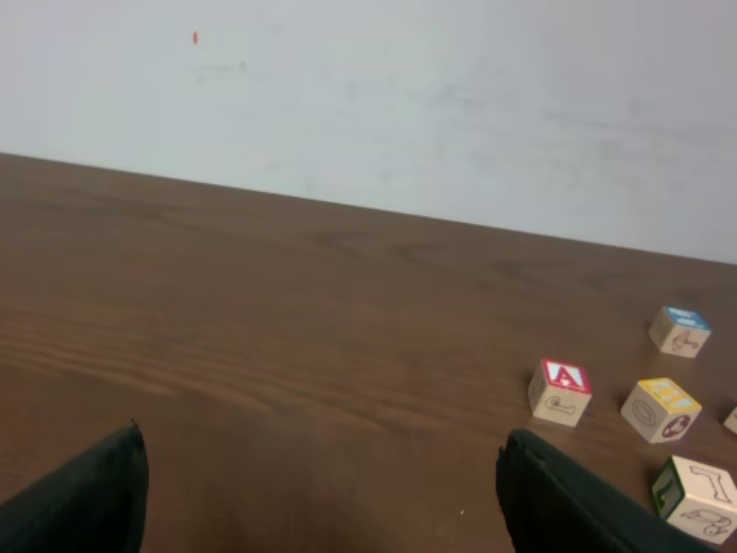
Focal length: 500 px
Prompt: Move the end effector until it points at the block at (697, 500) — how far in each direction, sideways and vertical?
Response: right: 0.20 meters, then down: 0.15 meters

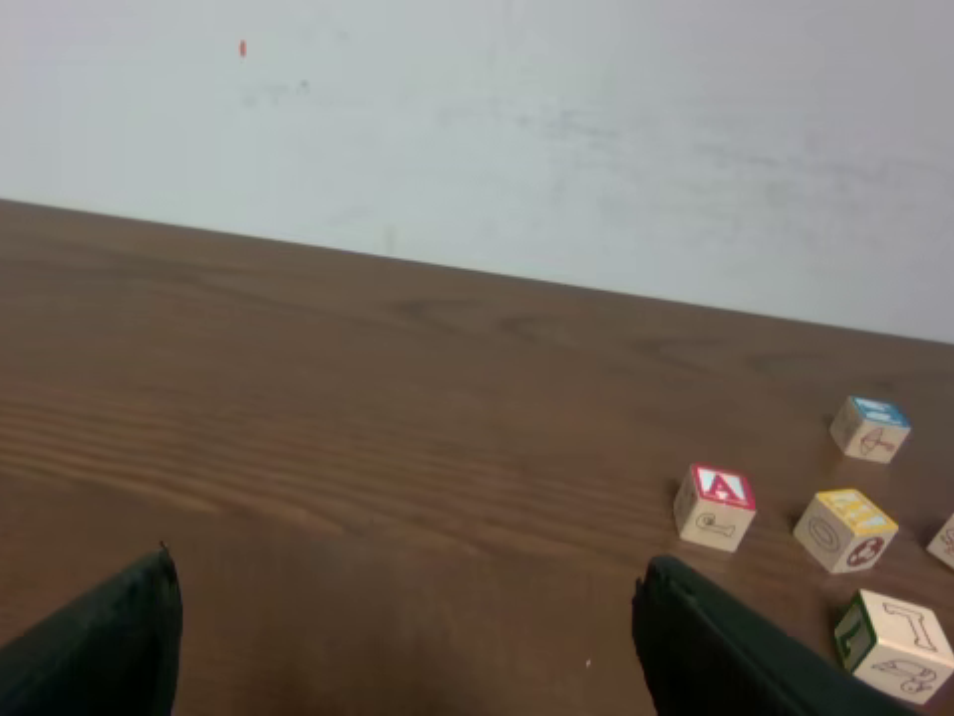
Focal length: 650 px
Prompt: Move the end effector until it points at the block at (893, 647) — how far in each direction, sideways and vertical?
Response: right: 0.20 meters, then down: 0.15 meters

